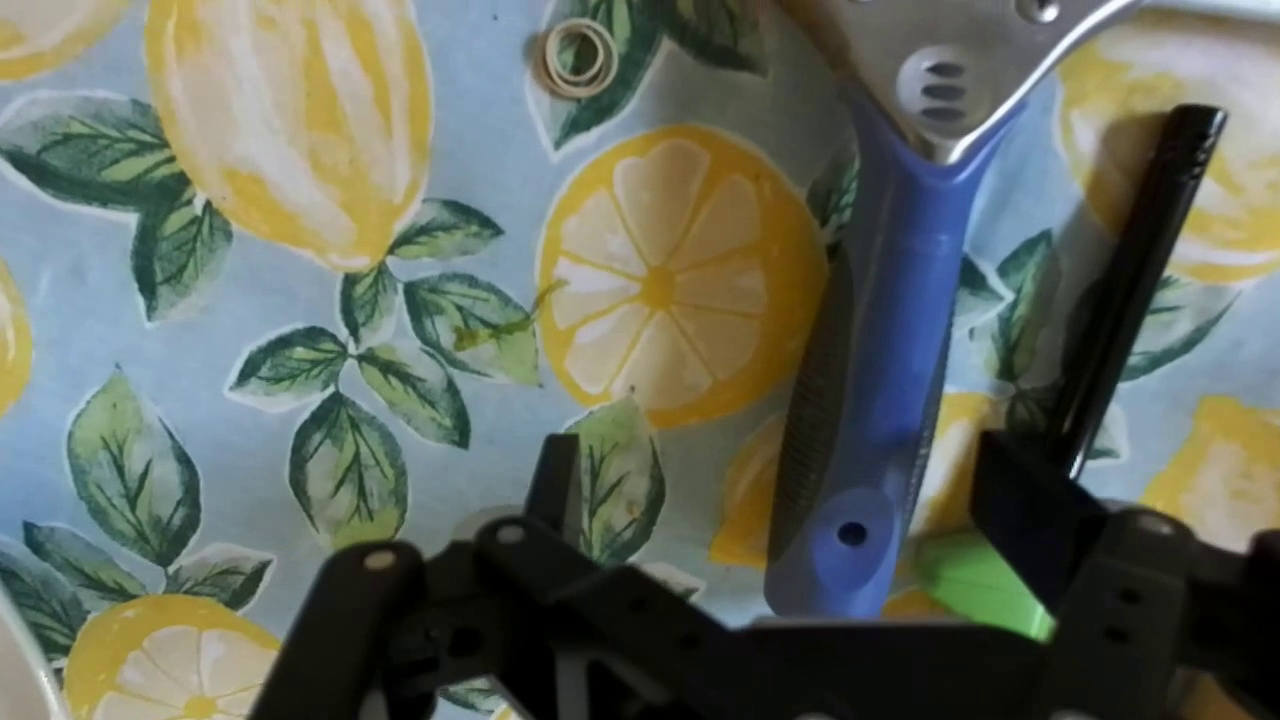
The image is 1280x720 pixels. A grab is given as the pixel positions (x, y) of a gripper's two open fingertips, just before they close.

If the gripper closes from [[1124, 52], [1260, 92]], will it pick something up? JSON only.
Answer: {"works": false, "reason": "slips"}

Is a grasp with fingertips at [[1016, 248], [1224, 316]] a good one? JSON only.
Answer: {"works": true}

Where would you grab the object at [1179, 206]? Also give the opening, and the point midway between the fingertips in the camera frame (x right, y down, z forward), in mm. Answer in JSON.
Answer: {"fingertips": [[1060, 272], [1179, 301]], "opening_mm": 32, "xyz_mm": [121, -19, 187]}

